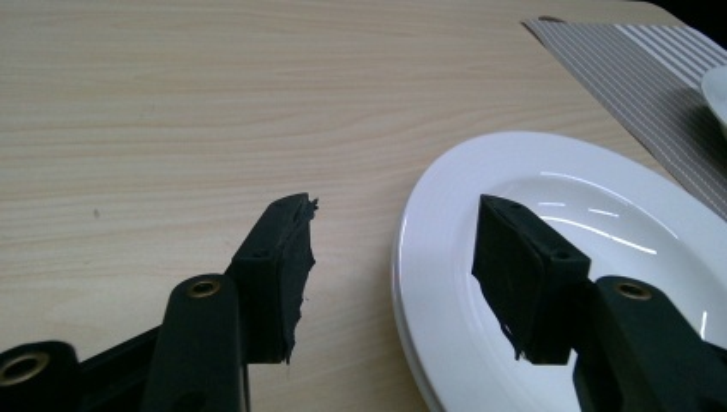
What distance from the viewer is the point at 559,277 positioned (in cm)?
7.3

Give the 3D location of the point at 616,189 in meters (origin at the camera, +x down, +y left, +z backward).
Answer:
(-0.010, -0.153, -0.224)

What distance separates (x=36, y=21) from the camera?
11.06 inches

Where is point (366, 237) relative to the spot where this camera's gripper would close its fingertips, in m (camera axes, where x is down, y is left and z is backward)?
(0.011, 0.008, -0.103)

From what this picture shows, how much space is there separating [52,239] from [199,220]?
6.8 centimetres

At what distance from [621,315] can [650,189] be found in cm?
21.3

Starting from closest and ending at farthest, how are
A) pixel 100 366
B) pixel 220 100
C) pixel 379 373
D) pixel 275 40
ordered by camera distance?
pixel 100 366 < pixel 379 373 < pixel 220 100 < pixel 275 40

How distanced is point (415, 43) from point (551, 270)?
0.337 m

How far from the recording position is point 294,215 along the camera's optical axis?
9.2cm

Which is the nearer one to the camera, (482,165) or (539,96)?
(482,165)

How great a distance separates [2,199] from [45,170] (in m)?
0.024

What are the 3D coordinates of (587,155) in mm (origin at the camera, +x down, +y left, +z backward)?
(-32, -141, -233)

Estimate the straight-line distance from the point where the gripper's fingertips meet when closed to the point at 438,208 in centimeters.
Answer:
7.5

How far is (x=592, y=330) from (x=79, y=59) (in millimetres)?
339

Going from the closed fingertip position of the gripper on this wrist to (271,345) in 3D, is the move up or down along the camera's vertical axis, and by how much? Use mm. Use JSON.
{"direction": "down", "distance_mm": 22}

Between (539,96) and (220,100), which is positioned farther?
(539,96)

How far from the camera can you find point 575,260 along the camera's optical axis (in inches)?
2.83

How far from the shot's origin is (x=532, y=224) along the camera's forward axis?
86 millimetres

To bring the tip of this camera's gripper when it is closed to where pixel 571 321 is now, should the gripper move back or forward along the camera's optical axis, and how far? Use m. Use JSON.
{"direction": "back", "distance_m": 0.038}

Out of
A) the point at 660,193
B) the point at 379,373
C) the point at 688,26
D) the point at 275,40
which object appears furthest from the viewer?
the point at 688,26

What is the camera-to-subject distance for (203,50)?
296mm

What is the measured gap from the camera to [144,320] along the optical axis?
16.9 centimetres

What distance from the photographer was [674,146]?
1.097 feet

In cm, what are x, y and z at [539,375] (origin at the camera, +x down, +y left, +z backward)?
(8.1, -8.4, -17.7)

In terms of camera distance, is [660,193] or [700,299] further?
[660,193]

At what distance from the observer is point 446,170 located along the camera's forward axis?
0.654ft

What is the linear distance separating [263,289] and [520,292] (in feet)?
0.180
